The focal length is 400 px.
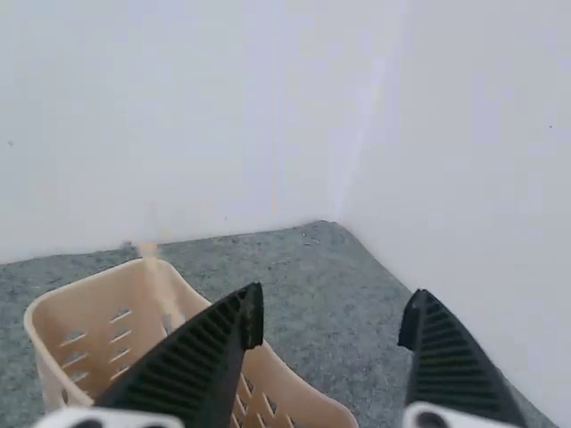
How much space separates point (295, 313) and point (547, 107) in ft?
1.108

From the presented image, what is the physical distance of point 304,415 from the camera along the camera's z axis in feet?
0.645

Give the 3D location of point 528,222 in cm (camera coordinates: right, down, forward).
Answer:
(24.6, 0.8, 42.4)

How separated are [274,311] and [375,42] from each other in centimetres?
36.1

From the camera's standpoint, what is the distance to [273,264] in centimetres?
53.7

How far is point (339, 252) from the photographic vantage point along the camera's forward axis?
59.4 cm

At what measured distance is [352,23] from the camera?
0.489 meters

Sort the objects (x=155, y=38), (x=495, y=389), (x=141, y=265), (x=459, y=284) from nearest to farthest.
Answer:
(x=495, y=389)
(x=141, y=265)
(x=155, y=38)
(x=459, y=284)

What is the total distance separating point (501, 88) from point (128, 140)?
0.406 meters

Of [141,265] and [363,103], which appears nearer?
[141,265]

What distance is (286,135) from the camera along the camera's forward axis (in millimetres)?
543

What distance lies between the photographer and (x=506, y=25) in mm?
413

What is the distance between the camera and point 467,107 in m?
0.463

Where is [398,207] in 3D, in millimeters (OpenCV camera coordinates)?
(147, -10, 569)

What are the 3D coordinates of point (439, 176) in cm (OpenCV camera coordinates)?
(18.3, -4.7, 50.7)

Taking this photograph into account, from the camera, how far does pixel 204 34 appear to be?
0.419m

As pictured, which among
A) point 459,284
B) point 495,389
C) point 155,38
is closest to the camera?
point 495,389

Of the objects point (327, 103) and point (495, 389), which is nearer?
point (495, 389)

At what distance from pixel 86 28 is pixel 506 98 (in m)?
0.420

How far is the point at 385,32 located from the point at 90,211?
0.424 m

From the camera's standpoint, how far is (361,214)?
630 mm

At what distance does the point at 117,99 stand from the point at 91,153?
67mm

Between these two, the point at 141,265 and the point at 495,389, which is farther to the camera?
the point at 141,265
